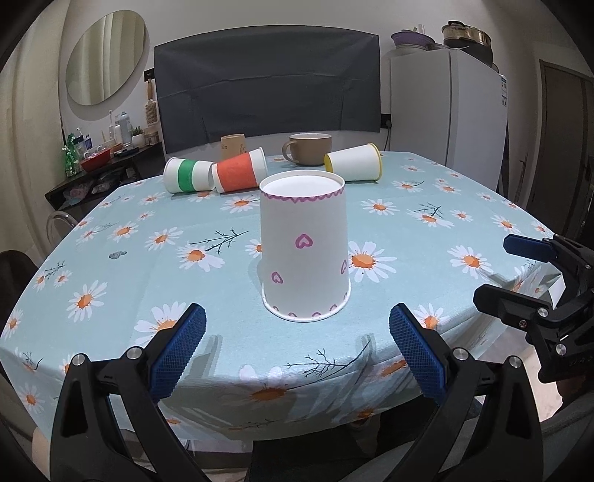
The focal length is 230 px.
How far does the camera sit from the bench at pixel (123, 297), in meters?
Roughly 0.174 meters.
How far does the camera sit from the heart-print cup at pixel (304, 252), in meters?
Roughly 0.133 meters.
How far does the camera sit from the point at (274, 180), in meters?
Roughly 0.146 meters.
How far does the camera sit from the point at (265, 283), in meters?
Roughly 0.166 meters.
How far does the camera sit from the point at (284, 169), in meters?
Roughly 0.496 meters.
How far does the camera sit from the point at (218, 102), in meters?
Roughly 0.901 meters.
